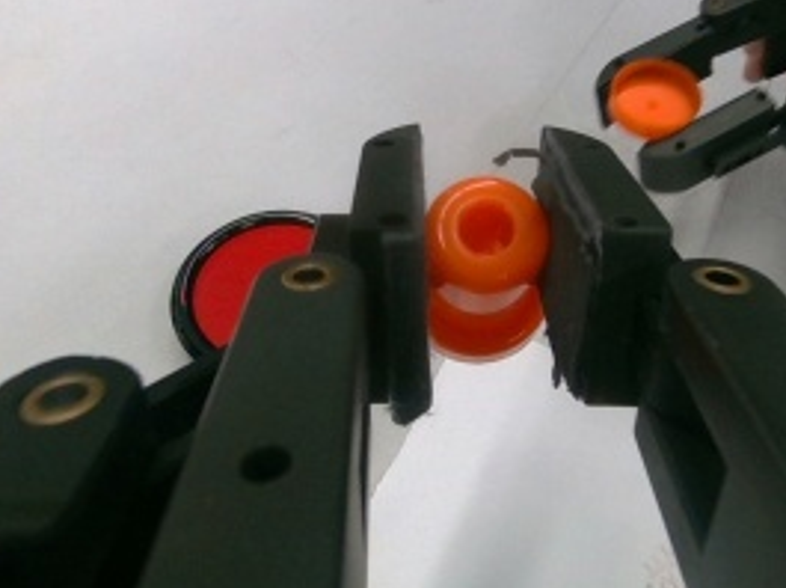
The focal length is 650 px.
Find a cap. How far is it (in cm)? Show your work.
Location: (654, 99)
Edge pixels: (606, 99), (701, 99)
Apparent size = 701 − 606 = 95 px
Actual size ≈ 2.8 cm
Depth = focal length × actual size / apparent size = 650 × 2.8 / 95 = 19.2 cm
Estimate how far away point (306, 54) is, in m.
0.309
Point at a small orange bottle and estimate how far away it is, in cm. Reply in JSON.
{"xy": [487, 256], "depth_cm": 10.2}
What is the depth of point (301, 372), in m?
0.062
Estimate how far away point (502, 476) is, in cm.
19.7
